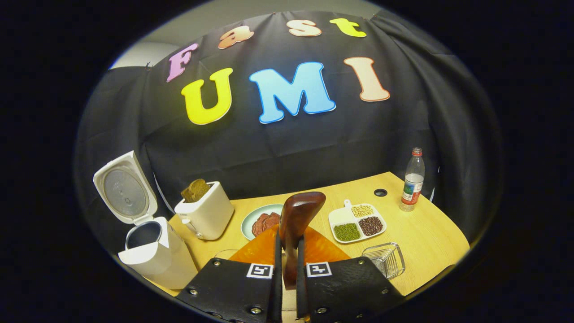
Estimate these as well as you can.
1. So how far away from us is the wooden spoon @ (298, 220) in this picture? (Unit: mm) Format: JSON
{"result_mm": 94}
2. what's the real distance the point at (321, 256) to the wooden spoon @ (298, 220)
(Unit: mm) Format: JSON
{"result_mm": 36}
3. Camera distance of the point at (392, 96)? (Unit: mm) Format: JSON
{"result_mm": 525}
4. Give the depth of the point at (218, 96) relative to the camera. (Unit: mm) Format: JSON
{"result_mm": 580}
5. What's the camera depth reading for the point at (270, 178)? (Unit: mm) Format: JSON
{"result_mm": 701}
